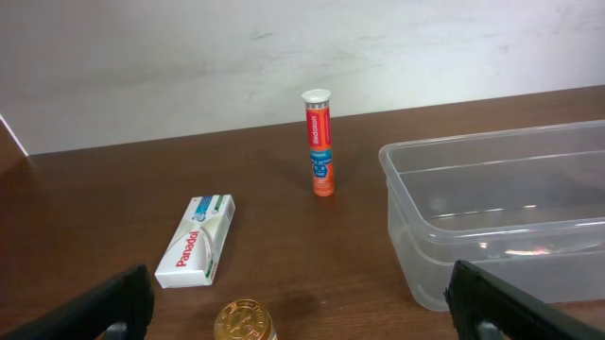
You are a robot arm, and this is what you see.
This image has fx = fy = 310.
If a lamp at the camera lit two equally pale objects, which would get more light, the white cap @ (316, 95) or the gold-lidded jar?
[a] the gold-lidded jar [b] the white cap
[a] the gold-lidded jar
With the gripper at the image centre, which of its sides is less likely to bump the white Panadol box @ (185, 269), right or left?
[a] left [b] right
[b] right
